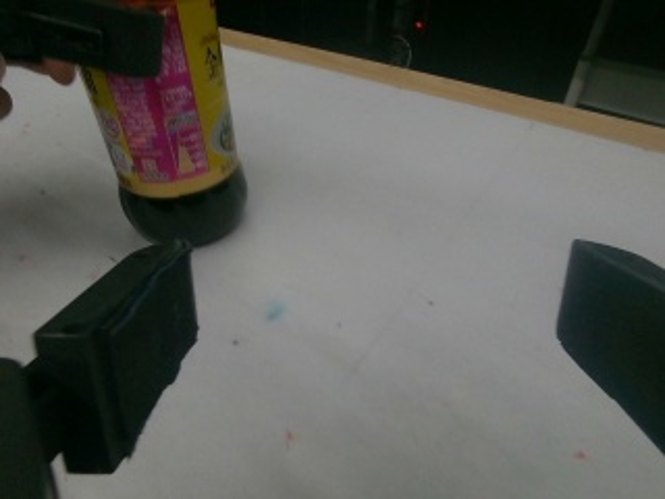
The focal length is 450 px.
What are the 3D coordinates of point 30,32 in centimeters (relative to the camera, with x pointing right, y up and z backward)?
(-10.3, 7.4, -15.4)

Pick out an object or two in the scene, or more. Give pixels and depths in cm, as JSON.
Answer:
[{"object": "bottle", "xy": [165, 115], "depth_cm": 19.0}]

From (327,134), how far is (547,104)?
240 millimetres

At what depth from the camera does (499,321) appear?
0.671 feet

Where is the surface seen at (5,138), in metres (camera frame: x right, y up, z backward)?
(-0.239, 0.081, -0.331)

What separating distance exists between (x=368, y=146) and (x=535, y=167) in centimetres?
11.6

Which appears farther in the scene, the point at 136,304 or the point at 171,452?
the point at 171,452

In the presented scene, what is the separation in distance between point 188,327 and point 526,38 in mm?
1782

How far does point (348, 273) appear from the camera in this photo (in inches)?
8.93

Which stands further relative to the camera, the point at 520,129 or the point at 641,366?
the point at 520,129

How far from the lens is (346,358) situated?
0.188m

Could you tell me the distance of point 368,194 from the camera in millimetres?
281

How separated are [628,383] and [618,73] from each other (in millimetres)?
1673

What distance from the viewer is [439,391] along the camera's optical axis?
0.177 meters

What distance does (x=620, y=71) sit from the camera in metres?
1.394

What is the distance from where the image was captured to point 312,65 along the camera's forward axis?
499mm

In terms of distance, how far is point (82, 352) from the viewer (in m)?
0.061

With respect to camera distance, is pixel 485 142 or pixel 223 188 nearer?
pixel 223 188
